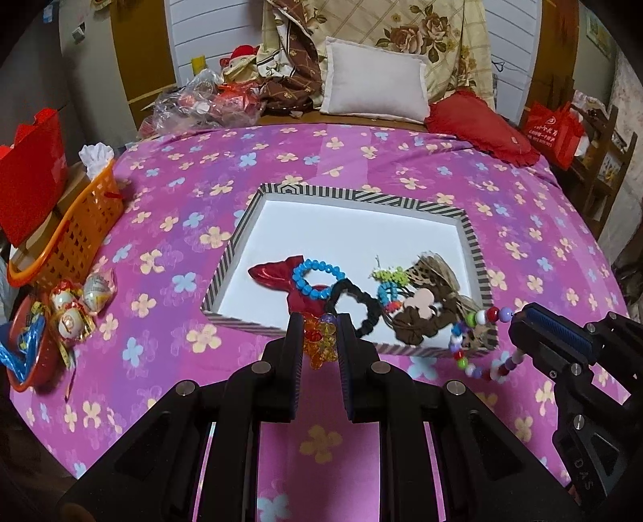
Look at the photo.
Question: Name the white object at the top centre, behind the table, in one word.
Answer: Pillow

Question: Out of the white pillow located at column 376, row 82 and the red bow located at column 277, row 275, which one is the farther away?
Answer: The white pillow

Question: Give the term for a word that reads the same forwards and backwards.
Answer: A palindrome

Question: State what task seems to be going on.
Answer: The gripper seems to be sorting hair accessories and bracelets in or around a shallow box.

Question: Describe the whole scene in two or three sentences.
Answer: A table covered with a purple floral cloth holds a shallow white box with a striped rim, containing a red bow, beaded bracelets and hair ties. Orange baskets sit at the left, and a white cushion and a red one rest on a seat behind the table. Black gripper parts reach in from the bottom of the view.

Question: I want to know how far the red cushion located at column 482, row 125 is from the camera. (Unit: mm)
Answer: 578 mm

